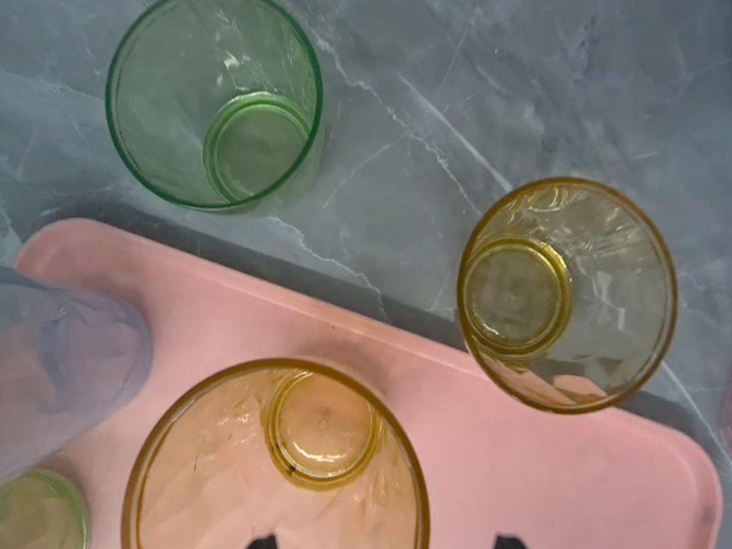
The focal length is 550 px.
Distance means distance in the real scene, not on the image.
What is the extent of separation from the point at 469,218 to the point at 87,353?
194 mm

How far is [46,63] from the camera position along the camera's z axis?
30.6 centimetres

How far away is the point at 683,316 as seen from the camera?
294 mm

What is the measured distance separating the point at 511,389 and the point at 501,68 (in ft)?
0.58

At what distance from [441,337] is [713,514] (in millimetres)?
159

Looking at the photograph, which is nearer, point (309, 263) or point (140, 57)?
point (140, 57)

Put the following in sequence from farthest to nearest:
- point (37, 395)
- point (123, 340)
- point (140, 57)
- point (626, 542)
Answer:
point (626, 542) → point (123, 340) → point (140, 57) → point (37, 395)

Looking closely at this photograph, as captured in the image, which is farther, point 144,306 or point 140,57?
point 144,306

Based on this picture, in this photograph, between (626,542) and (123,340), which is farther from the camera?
(626,542)

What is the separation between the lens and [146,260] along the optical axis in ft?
0.97

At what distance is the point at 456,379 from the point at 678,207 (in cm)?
15.1

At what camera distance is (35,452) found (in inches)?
7.75

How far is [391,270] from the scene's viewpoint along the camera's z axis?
11.71 inches

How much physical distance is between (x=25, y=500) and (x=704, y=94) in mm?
395

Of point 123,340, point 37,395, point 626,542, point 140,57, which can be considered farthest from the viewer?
point 626,542

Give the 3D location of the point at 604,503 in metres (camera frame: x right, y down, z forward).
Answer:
(0.125, 0.112, 0.286)

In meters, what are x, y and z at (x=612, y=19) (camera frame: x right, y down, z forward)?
(0.140, -0.136, 0.302)

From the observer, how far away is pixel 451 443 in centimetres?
28.9

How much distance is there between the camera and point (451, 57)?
302mm

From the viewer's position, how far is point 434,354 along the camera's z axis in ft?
0.95

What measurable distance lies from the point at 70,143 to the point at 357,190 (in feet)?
0.53

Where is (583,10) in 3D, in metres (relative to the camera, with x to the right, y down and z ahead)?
(0.124, -0.141, 0.302)

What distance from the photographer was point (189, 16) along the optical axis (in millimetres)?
221
